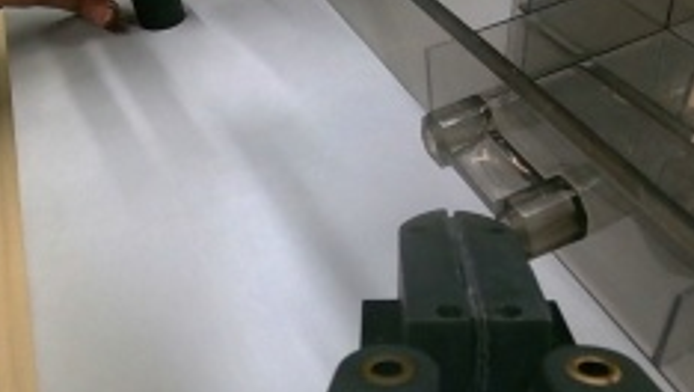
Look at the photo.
If you measured from the camera, would the spot at (348, 51) or the spot at (235, 265) be closer? The spot at (235, 265)
Which object has the greater depth, the spot at (170, 259) or the spot at (126, 43)? The spot at (126, 43)
depth from camera for the spot at (170, 96)
Use cm. Approx. 28.9 cm
please estimate depth for the spot at (10, 164)
Use cm. Approx. 29.3 cm
Give me the range from the camera to the spot at (164, 22). Use cm. Approx. 33.5 cm
Tell me the distance between the spot at (235, 265) and the spot at (170, 96). Use cm. Approx. 11.0 cm
